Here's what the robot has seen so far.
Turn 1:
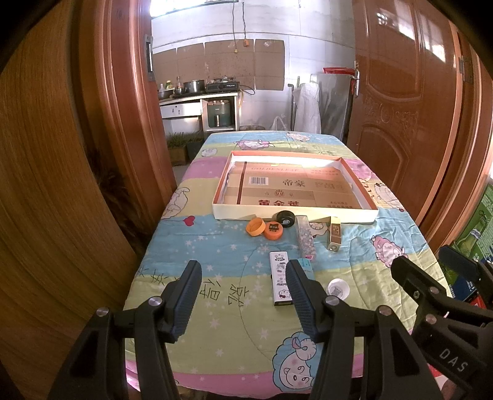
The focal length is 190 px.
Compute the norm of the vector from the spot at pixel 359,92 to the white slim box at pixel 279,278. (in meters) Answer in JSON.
{"estimate_m": 1.223}
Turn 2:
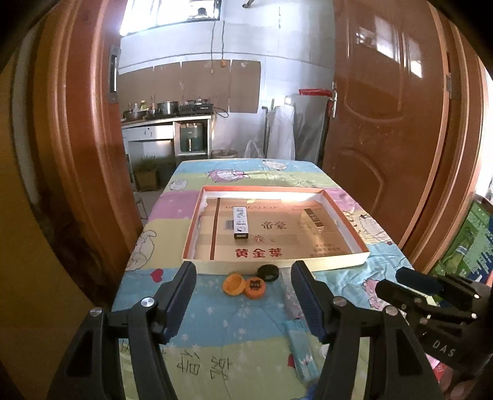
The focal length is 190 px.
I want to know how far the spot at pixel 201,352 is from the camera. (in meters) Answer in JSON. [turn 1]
{"estimate_m": 0.162}
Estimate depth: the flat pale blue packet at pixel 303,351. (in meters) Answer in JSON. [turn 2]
{"estimate_m": 0.163}
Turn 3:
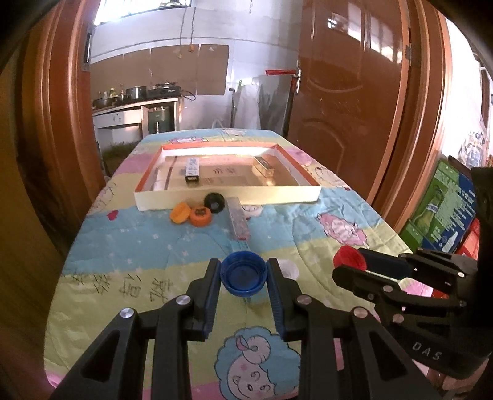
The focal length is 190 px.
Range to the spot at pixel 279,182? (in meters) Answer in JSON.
{"estimate_m": 0.361}
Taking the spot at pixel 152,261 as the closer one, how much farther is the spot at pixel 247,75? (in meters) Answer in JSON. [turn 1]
{"estimate_m": 1.445}
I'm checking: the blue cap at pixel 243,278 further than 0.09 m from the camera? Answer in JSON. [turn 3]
{"estimate": true}
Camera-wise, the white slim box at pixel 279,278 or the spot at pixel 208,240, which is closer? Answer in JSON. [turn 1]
{"estimate": "white slim box at pixel 279,278"}
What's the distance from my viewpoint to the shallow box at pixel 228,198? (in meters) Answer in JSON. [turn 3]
{"estimate_m": 0.273}
